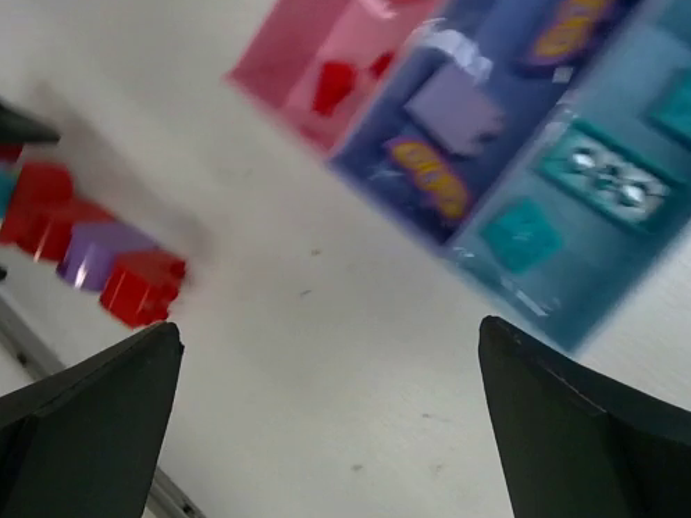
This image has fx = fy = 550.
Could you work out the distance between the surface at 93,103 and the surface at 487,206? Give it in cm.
The distance is about 30.4 centimetres.

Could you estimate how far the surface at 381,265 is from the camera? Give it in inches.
The camera is 13.5 inches from the surface at 381,265.

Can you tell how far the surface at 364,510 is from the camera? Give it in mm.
The surface at 364,510 sits about 361 millimetres away.

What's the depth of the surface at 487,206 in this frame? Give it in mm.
Depth: 252 millimetres.

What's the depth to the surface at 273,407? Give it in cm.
Maybe 37.5 centimetres.

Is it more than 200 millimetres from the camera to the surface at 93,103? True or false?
true

